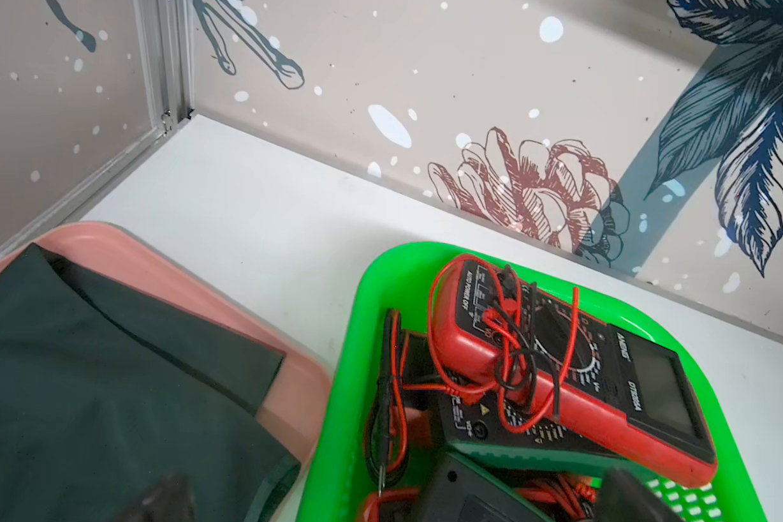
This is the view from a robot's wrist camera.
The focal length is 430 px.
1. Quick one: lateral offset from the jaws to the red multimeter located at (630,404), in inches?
right by 5.6 in
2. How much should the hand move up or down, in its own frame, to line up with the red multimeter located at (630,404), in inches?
down by 4.3 in
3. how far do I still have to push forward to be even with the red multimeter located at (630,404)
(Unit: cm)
about 12.8 cm
